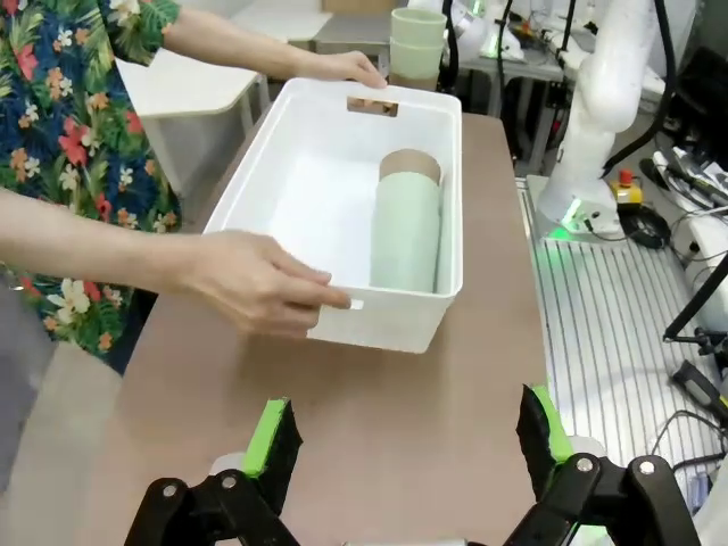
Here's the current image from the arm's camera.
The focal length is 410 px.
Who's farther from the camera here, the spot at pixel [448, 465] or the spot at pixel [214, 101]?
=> the spot at pixel [214, 101]
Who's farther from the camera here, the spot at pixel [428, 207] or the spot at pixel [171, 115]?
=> the spot at pixel [171, 115]
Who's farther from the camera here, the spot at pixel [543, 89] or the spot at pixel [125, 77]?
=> the spot at pixel [543, 89]
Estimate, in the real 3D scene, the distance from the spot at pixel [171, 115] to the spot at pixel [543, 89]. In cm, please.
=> 186.9 centimetres
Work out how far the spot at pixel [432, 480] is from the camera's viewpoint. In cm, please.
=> 44.7 centimetres
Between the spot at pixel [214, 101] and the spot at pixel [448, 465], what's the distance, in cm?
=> 109.2 centimetres
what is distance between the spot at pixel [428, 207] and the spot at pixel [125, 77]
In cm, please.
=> 123.4 centimetres
